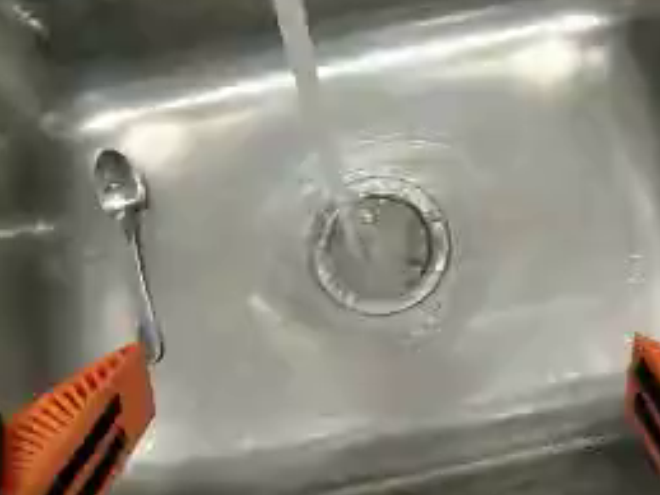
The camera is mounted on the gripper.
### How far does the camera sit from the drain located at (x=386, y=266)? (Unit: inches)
About 19.5 in.

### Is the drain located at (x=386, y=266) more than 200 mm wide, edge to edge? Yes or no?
No.

